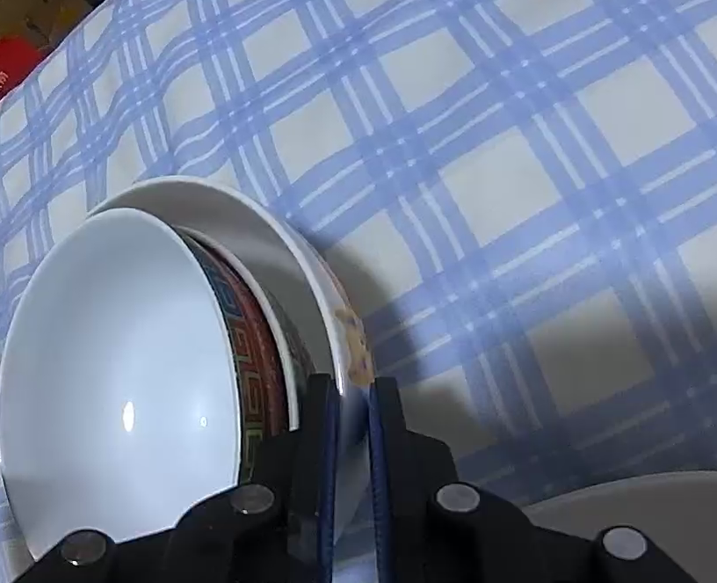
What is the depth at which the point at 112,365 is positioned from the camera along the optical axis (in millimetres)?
174

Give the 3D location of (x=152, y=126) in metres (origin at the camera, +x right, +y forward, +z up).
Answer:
(-0.100, 0.242, 0.080)

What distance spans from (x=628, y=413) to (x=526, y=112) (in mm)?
98

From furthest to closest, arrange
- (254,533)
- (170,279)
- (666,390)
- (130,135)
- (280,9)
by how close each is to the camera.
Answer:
(130,135) > (280,9) > (170,279) > (666,390) > (254,533)

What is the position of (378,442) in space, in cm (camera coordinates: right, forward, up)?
(0.4, 10.2, -2.9)

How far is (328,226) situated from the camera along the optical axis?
184mm

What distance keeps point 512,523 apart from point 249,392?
0.199 ft

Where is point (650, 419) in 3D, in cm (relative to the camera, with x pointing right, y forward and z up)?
(7.9, 12.9, -3.6)

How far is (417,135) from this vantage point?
0.177 m

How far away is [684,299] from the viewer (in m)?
0.131

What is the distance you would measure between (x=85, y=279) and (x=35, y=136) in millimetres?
207

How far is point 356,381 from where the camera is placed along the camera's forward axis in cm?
12.8

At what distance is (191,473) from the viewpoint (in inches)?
6.59

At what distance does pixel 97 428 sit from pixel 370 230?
0.387 ft

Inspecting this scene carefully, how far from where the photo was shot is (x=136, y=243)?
15.2cm

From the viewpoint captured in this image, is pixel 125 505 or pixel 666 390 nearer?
pixel 666 390

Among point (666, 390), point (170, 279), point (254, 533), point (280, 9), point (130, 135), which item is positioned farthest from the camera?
point (130, 135)

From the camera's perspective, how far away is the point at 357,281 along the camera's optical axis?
0.576 feet

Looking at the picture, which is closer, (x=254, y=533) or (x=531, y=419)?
(x=254, y=533)

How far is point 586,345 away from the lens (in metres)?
0.142

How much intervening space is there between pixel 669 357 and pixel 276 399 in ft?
0.341

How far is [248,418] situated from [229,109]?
15.5 centimetres

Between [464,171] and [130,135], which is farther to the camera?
[130,135]
